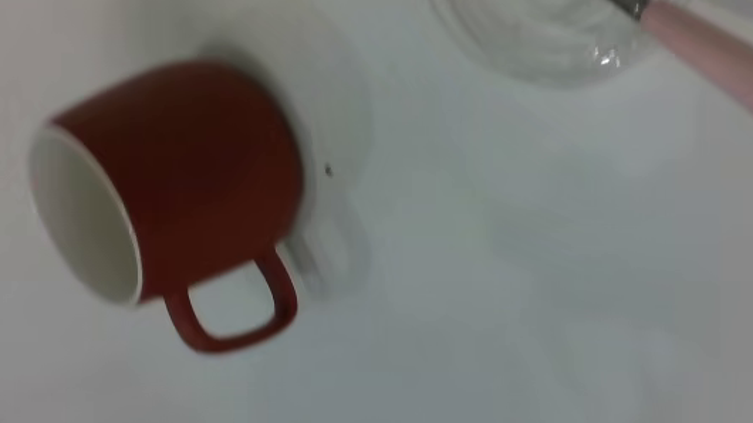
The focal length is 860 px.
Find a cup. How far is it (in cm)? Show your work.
Location: (166, 180)
Opposite edges: (121, 83), (251, 344)
Apparent size = sqrt((251 - 121)^2 + (344 - 83)^2) = 292 px
True size: about 12.2 cm
Distance = focal length * true size / apparent size = 860 * 12.2 / 292 = 35.9 cm
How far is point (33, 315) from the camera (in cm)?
68.0
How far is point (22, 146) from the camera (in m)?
0.563
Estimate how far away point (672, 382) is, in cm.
30.2
